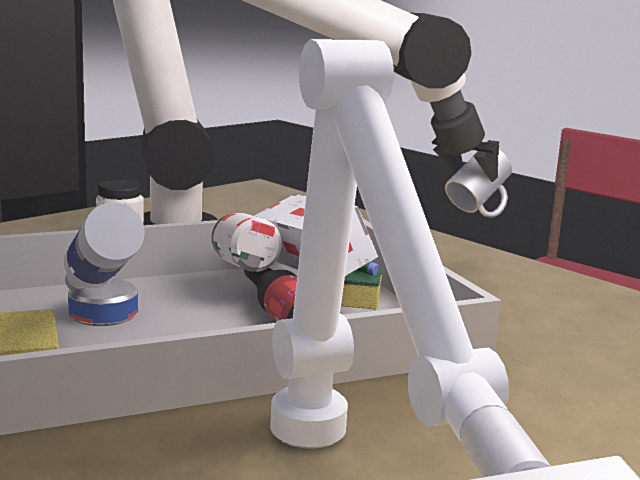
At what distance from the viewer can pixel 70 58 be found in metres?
1.320

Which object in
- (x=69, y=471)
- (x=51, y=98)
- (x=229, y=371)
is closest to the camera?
(x=69, y=471)

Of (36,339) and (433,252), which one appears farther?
(36,339)

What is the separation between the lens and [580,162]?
2.627 metres

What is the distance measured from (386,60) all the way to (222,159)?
5.295m

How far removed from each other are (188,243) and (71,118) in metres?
0.258

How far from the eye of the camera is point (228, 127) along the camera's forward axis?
7.102 m

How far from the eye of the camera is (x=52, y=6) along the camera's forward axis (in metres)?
1.284

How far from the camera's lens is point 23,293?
120.7 cm

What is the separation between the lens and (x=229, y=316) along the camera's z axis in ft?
3.826

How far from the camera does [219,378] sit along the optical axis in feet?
3.089

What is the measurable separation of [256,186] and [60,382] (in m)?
1.012

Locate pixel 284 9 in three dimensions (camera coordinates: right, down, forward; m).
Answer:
(-0.052, -0.339, 1.350)

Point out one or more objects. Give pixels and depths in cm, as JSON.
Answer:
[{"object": "mug", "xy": [478, 186], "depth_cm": 151.1}, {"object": "bottle", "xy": [102, 246], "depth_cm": 91.5}]

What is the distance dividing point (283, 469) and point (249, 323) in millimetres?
337

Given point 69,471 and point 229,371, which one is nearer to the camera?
point 69,471

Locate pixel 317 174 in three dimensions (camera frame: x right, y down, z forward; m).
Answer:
(-0.002, -0.056, 0.784)

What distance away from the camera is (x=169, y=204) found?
1416 millimetres
